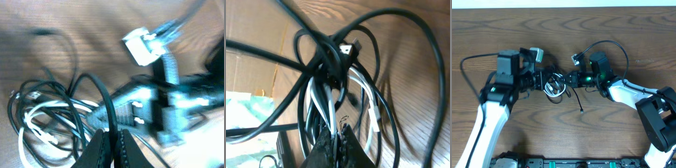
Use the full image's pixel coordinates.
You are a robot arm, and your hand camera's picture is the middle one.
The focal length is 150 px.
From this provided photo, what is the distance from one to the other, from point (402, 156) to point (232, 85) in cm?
81.3

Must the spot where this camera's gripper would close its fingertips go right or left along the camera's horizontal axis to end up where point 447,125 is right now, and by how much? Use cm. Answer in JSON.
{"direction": "right", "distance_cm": 9.0}

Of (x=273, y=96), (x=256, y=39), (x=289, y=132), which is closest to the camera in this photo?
(x=289, y=132)

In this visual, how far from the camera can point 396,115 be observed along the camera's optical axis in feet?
0.53

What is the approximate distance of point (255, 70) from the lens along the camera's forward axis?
2.416 ft

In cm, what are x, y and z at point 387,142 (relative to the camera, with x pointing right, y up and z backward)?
(5.5, -6.5, -16.9)

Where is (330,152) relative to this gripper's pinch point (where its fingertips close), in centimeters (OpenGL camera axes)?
(-0.1, 0.5, 2.9)

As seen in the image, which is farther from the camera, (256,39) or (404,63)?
(256,39)

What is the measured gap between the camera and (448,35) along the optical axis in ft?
0.43

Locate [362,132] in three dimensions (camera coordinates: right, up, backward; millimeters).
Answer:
(32, -65, -202)

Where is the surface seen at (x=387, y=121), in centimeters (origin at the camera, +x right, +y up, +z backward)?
(5.5, -4.2, -17.2)

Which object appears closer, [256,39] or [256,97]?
[256,39]

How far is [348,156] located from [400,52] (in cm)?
14.0

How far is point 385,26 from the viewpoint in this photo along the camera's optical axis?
0.19m

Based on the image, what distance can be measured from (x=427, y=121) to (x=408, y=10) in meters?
0.12

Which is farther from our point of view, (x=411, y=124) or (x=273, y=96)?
(x=273, y=96)

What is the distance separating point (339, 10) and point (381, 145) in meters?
0.25

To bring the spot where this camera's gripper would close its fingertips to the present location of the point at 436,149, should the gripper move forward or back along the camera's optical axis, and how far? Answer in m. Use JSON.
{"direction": "forward", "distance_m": 0.032}

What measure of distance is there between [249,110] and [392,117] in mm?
865

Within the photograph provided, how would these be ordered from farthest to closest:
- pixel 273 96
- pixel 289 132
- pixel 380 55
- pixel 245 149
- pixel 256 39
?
1. pixel 245 149
2. pixel 273 96
3. pixel 256 39
4. pixel 289 132
5. pixel 380 55

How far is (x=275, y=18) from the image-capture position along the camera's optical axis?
2.197 feet

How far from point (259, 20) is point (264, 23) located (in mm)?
22

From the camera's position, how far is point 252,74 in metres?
0.74

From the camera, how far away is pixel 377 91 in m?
0.17

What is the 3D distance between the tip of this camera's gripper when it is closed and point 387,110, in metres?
0.09

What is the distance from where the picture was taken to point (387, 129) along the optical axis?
171 millimetres

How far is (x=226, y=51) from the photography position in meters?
0.65
